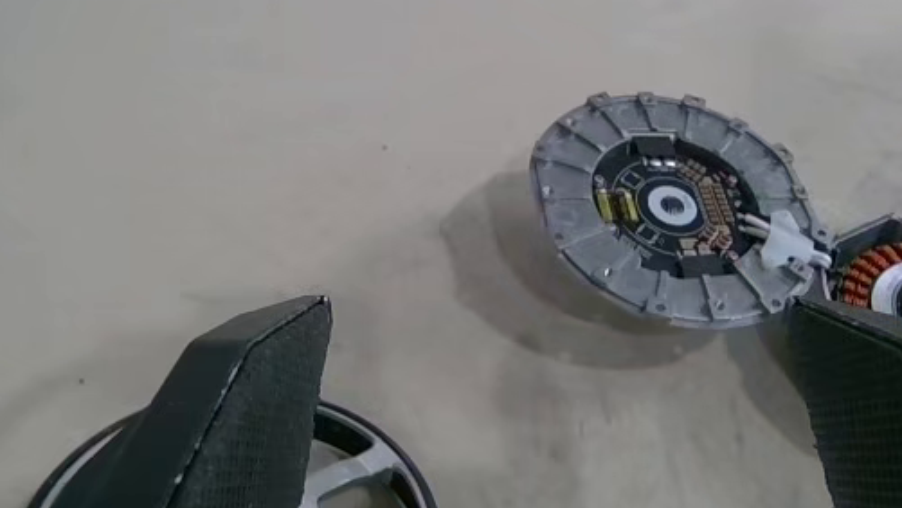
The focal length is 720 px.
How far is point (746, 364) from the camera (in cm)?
19.8
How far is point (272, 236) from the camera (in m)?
0.221
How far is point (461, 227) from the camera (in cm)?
23.0
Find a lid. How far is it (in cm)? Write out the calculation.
Location: (670, 206)
Edge pixels: (550, 129), (803, 291)
Size in the image = √((803 - 550)² + (291 - 129)²) = 300 px
Actual size ≈ 8.2 cm
Depth = focal length · actual size / size in the image = 720 · 8.2 / 300 = 19.7 cm
